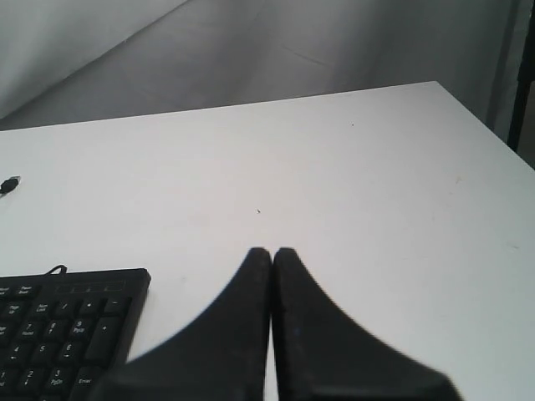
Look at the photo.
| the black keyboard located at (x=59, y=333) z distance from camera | 28.5 cm. |
